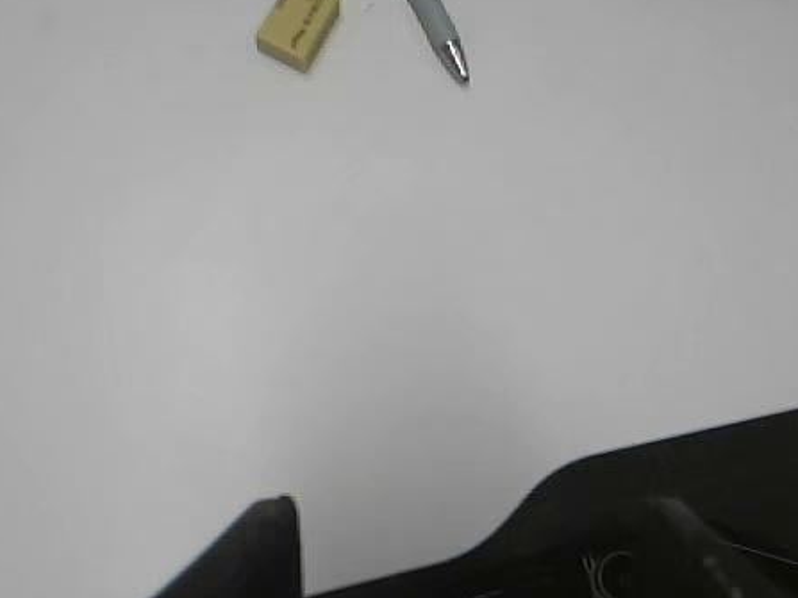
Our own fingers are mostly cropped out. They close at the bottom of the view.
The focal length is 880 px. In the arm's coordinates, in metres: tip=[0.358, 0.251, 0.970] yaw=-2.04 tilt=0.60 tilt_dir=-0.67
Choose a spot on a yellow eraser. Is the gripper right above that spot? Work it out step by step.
Yellow eraser: pixel (293, 33)
Going straight down, the gripper lands at: (381, 545)
Gap right in the picture ≈ -0.038 m
Gap up in the picture ≈ 0.193 m
Picture right, in the arm's axes = (cos(yaw), sin(yaw)) = (cos(-2.04), sin(-2.04)) = (-0.452, -0.892)
Picture up, in the arm's axes = (-sin(yaw), cos(yaw)) = (0.892, -0.452)
Move = gap right × picture right + gap up × picture up = -0.038 × (-0.452, -0.892) + 0.193 × (0.892, -0.452) = (0.189, -0.053) m
Goal = tip + move = (0.358, 0.251) + (0.189, -0.053) = (0.547, 0.198) m
Length of the move = √(0.189² + (-0.053)²) = 0.196 m
Lined up (within 0.02 m)? 0.196 ≥ 0.02, so no
